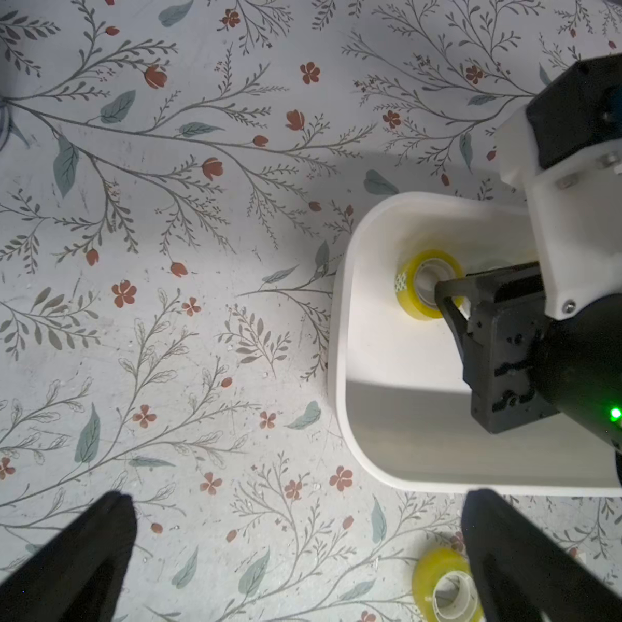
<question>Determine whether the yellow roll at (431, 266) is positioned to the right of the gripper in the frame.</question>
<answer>Yes</answer>
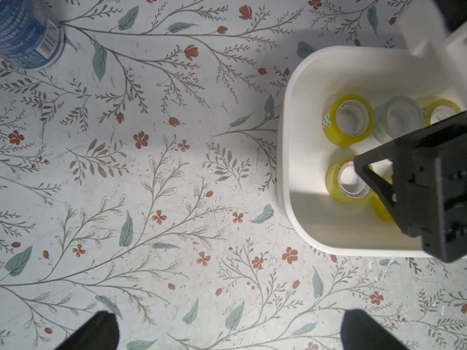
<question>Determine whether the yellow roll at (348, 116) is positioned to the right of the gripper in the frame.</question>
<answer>Yes</answer>
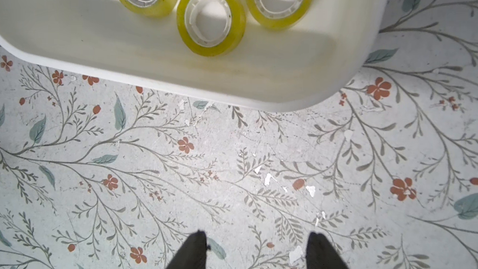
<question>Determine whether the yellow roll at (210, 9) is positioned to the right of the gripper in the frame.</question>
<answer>No</answer>
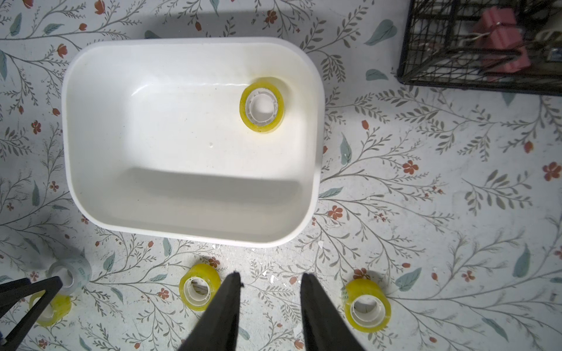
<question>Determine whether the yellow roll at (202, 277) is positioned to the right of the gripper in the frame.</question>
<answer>No</answer>
